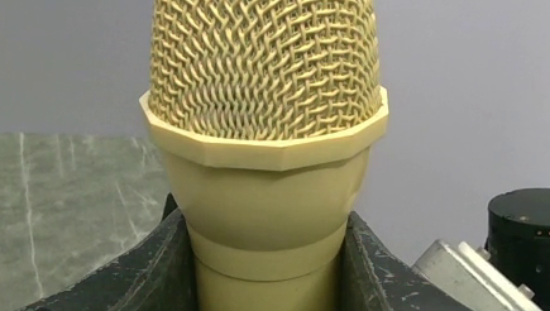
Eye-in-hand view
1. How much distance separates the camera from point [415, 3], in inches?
29.1
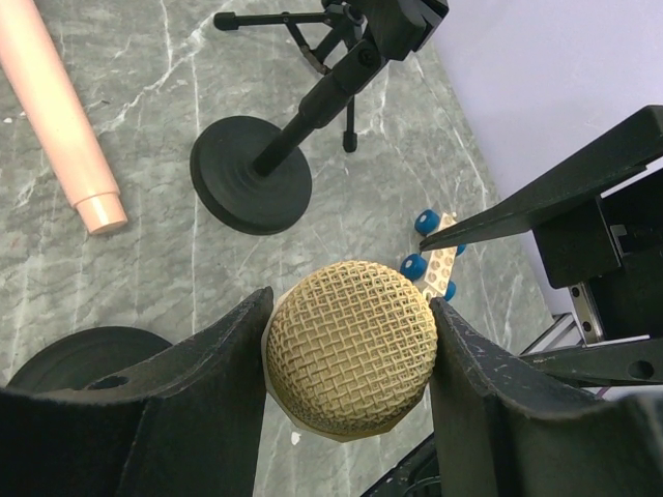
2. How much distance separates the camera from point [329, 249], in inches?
17.1
